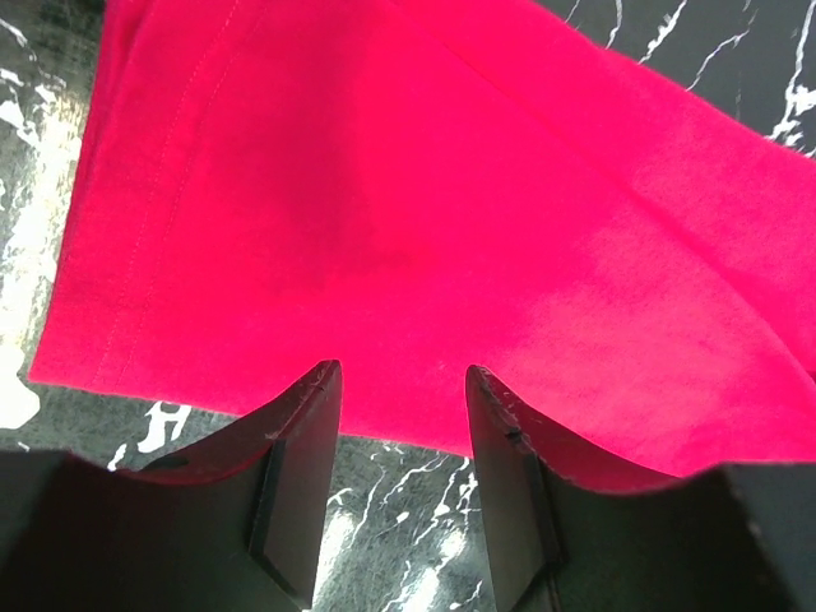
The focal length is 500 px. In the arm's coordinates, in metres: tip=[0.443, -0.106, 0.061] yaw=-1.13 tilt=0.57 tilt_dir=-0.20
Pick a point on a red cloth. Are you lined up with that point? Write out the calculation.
Red cloth: pixel (409, 190)
Going straight down, the gripper lands at: (366, 322)
Gap right in the picture ≈ 0.015 m
Gap up in the picture ≈ 0.047 m
Picture right, in the arm's axes = (cos(yaw), sin(yaw)) = (cos(-1.13), sin(-1.13)) = (0.427, -0.904)
Picture up, in the arm's axes = (-sin(yaw), cos(yaw)) = (0.904, 0.427)
Move = gap right * picture right + gap up * picture up = 0.015 * (0.427, -0.904) + 0.047 * (0.904, 0.427) = (0.049, 0.007) m
New position = tip + move = (0.443, -0.106) + (0.049, 0.007) = (0.492, -0.099) m
Distance to move = sqrt(0.049^2 + 0.007^2) = 0.049 m
Lined up (within 0.02 m)? 0.049 >= 0.02, so no
